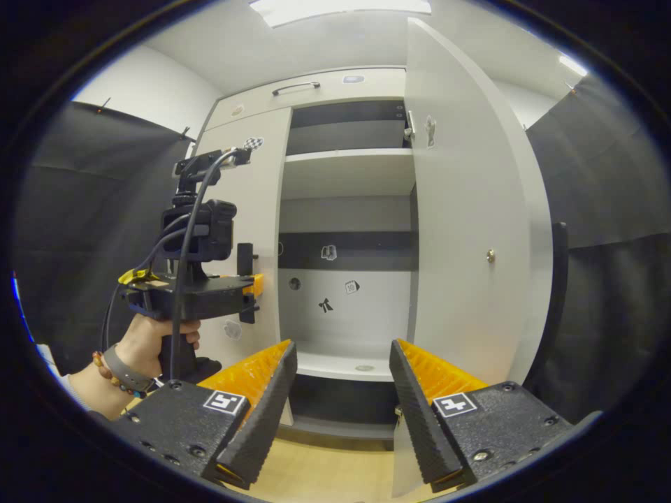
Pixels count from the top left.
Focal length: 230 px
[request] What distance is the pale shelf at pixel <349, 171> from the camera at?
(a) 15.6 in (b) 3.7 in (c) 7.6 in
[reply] a
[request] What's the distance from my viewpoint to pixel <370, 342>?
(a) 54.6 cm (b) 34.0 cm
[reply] a
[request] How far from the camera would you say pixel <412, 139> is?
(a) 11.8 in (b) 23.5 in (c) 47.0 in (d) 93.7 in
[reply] a
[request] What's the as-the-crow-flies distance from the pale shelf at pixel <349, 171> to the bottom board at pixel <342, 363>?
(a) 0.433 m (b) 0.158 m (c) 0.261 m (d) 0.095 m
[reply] a
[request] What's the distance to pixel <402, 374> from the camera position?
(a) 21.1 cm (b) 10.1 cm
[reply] b
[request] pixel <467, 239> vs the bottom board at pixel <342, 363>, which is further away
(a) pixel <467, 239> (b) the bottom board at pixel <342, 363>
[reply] b
